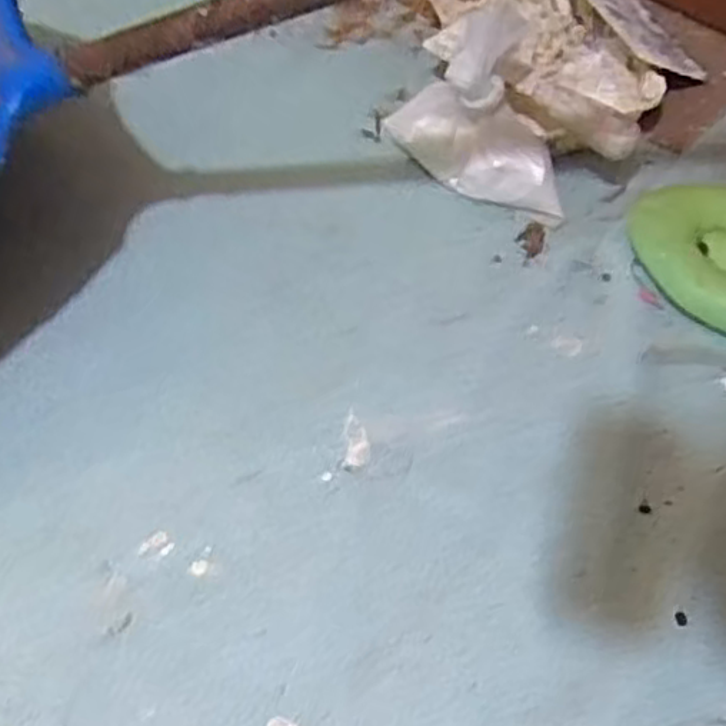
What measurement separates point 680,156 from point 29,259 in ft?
1.440

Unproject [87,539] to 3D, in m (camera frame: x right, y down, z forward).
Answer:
(-0.150, 0.100, 0.506)

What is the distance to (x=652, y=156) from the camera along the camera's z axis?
2.086ft

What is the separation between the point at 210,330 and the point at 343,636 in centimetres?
20.5

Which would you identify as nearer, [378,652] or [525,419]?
[378,652]

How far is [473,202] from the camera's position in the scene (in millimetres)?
617

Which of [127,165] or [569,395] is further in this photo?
[127,165]

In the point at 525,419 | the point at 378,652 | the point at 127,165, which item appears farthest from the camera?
the point at 127,165

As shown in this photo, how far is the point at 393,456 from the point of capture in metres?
0.526

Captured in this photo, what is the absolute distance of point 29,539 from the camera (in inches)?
20.01

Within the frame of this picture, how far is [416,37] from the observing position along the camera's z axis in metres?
0.710

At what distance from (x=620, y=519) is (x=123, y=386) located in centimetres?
30.1

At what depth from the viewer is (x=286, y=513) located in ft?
1.681

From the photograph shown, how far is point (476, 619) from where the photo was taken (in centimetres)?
47.2

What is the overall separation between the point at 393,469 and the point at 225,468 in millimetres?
97

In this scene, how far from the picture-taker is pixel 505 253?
1.955 feet

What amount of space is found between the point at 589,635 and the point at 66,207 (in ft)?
1.372

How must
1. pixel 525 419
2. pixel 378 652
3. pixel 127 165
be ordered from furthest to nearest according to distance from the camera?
1. pixel 127 165
2. pixel 525 419
3. pixel 378 652

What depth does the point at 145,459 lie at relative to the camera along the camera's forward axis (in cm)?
52.7

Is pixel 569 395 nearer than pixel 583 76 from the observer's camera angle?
Yes

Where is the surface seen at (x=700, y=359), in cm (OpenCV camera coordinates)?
(21.1, -0.1, 54.4)

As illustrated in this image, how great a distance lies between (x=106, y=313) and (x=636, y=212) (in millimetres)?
336

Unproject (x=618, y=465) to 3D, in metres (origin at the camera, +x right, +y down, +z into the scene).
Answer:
(0.150, 0.061, 0.511)
